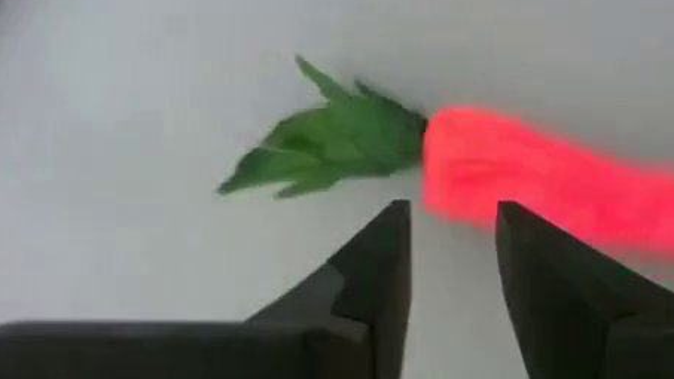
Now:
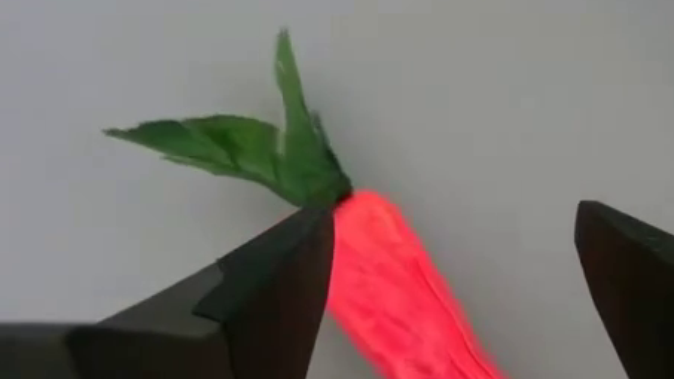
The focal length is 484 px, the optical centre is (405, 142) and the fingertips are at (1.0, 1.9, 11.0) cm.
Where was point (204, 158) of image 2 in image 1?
[299, 168]
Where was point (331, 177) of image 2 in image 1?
[402, 122]
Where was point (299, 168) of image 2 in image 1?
[375, 129]
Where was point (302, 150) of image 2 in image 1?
[367, 114]
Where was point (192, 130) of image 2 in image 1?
[273, 148]
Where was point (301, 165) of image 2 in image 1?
[374, 127]
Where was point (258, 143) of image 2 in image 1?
[330, 130]
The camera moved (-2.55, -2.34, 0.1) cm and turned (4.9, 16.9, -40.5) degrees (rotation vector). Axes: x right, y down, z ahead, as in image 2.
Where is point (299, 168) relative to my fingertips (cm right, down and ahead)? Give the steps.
Same point in image 1: (375, 129)
Lens distortion: small
Without the rotation = (375, 129) rotated by (-4.9, -16.9, 40.5) degrees = (239, 100)
Shift in y = 100 - 168 = -68 px
Pixels from centre = 100 - 142 = -42 px
Depth = (focal length × move down - pixels from centre × move ahead) / shift = (484 × (-2.34) - (-42) × 0.1) / (-68) = (-1132.56 - (-4.2)) / (-68) = -1128.36 / (-68) = 16.6 cm
Right of the camera = (x - centre x) × depth / focal length = (299 - 405) × 16.6 / 484 = -3.6 cm
Down from the camera = (y - centre y) × depth / focal length = (168 - 142) × 16.6 / 484 = 0.9 cm
From the fingertips = (right, down, depth) - fingertips = (-3.6, 0.9, 16.6) - (1.0, 1.9, 11.0) = (-4.6, -1.0, 5.6) cm
Between the fingers? no
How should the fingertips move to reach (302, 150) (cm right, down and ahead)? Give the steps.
Same point in image 1: (367, 114)
Lens distortion: small
Without the rotation = (367, 114) rotated by (-4.9, -16.9, 40.5) degrees = (244, 82)
Shift in y = 82 - 150 = -68 px
Pixels from centre = 82 - 142 = -60 px
Depth = (focal length × move down - pixels from centre × move ahead) / shift = (484 × (-2.34) - (-60) × 0.1) / (-68) = (-1132.56 - (-6)) / (-68) = -1126.56 / (-68) = 16.6 cm
Right of the camera = (x - centre x) × depth / focal length = (302 - 405) × 16.6 / 484 = -3.5 cm
Down from the camera = (y - centre y) × depth / focal length = (150 - 142) × 16.6 / 484 = 0.3 cm
From the fingertips = (right, down, depth) - fingertips = (-3.5, 0.3, 16.6) - (1.0, 1.9, 11.0) = (-4.5, -1.6, 5.6) cm
Between the fingers? no
